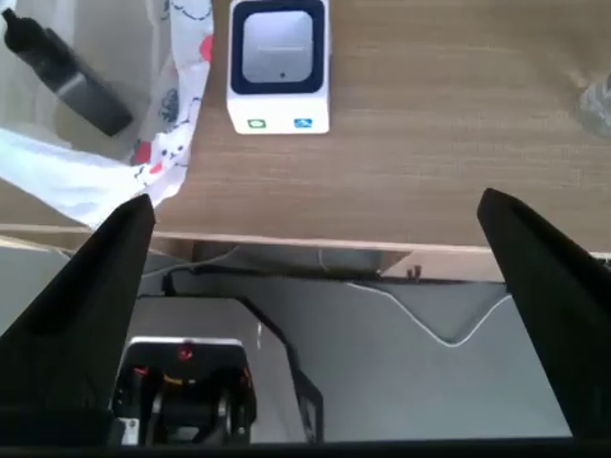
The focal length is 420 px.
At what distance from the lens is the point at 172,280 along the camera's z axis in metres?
1.133

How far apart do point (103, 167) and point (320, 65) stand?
20.6 centimetres

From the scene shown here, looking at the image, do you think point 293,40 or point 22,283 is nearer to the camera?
point 293,40

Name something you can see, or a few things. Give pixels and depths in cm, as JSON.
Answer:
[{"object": "bag", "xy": [28, 140], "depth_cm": 32.3}]

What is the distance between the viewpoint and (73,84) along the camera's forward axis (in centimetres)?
34.7

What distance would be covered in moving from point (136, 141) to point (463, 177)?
1.086 ft

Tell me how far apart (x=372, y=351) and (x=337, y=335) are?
9.7 centimetres

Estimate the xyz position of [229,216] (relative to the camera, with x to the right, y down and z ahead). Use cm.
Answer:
(-7.5, -1.2, 40.8)

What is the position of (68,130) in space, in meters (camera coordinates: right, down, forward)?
(-0.254, -0.105, 0.428)

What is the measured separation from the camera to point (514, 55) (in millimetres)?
426

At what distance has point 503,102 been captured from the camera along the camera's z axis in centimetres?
41.7

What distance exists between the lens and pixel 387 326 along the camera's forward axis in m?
1.096

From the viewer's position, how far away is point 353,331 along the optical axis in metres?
1.096

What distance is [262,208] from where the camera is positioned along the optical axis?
408 millimetres

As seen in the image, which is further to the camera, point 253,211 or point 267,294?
point 267,294

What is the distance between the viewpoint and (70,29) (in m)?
0.436

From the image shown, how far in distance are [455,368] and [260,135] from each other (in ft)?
2.931

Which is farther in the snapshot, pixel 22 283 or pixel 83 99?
pixel 22 283
